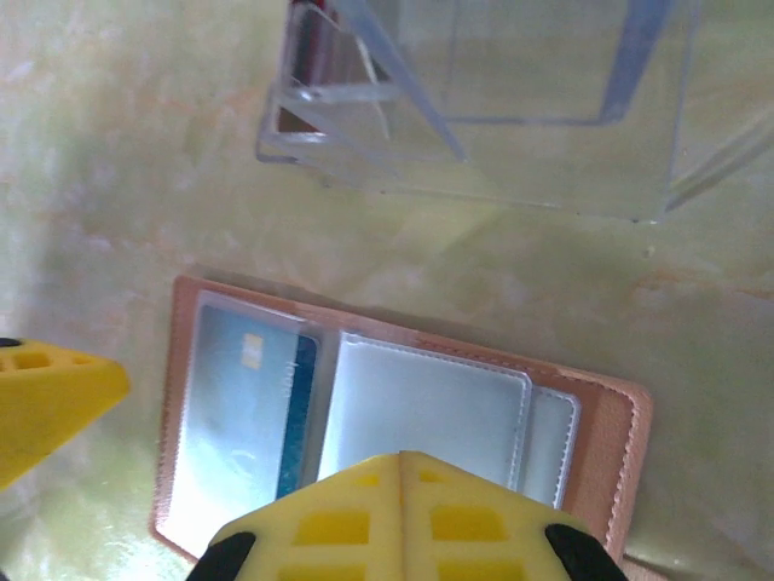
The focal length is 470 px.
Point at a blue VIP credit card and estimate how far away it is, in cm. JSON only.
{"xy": [250, 374], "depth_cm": 15.5}
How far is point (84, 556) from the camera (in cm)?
21.8
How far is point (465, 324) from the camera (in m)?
0.13
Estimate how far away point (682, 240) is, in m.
0.10
